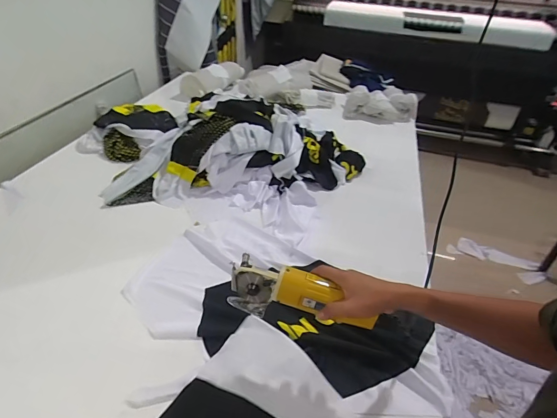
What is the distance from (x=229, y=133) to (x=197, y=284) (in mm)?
483

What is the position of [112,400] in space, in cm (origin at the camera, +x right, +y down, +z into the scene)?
(-28.0, 32.4, 61.1)

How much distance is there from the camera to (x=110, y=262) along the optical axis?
0.88 meters

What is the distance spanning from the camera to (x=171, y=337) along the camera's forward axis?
707mm

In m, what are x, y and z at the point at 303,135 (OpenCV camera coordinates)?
(0.082, -0.241, 1.189)

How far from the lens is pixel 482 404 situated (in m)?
1.51

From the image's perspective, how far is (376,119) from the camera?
164.0cm

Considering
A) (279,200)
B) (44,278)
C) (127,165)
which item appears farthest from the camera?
(127,165)

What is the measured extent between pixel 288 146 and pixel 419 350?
0.67 m

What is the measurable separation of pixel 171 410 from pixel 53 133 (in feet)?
3.94

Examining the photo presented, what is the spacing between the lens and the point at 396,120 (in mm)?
1669

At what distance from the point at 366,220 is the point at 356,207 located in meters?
0.05

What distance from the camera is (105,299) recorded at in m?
0.79

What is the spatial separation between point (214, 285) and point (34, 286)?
1.389 feet

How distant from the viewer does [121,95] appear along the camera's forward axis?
1.90 metres

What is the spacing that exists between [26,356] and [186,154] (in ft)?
2.05

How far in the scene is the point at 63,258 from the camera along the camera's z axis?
89.7cm

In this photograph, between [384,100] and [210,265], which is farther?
[384,100]

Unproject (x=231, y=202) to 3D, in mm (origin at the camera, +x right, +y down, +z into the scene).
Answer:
(-137, -21, 1063)

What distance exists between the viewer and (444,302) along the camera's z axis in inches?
19.83

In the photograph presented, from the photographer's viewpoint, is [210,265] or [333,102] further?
[333,102]

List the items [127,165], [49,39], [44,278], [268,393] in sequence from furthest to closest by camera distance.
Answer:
[49,39]
[127,165]
[44,278]
[268,393]

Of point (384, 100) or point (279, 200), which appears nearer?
point (279, 200)
